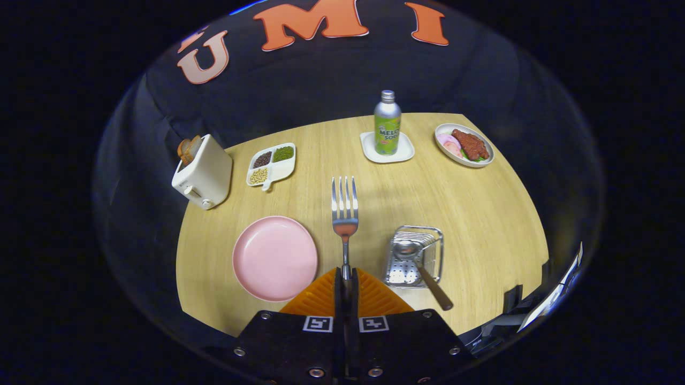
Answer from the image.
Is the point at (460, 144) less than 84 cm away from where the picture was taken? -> yes
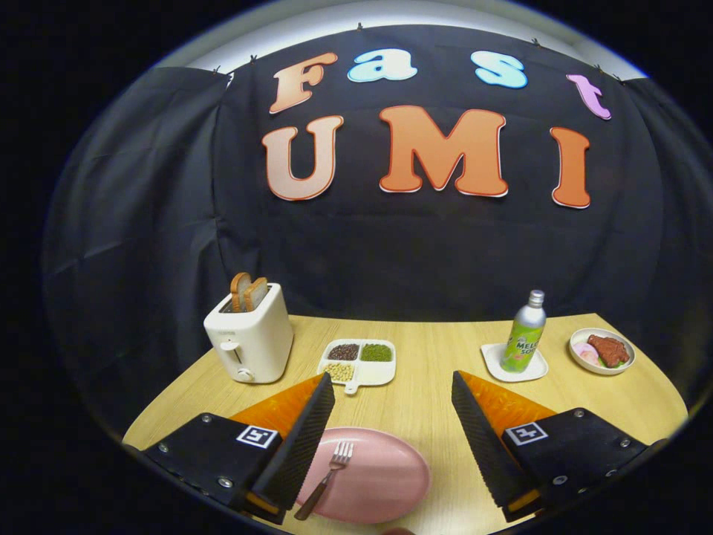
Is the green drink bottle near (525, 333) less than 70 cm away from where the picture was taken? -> yes
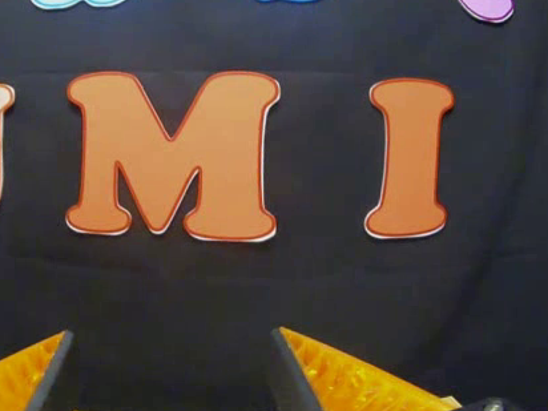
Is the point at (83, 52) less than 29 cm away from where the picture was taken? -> no
